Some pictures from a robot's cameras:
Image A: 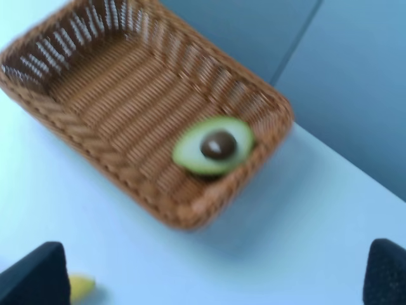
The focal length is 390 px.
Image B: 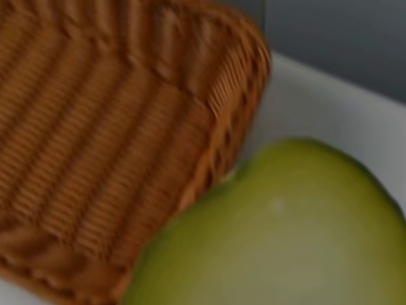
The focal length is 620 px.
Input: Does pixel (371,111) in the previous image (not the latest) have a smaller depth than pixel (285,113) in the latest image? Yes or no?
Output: no
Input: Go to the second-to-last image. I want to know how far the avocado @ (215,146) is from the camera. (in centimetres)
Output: ~40.3 cm
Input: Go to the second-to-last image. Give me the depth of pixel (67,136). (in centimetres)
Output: ~39.2 cm
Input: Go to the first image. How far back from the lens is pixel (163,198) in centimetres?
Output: ~40.1 cm
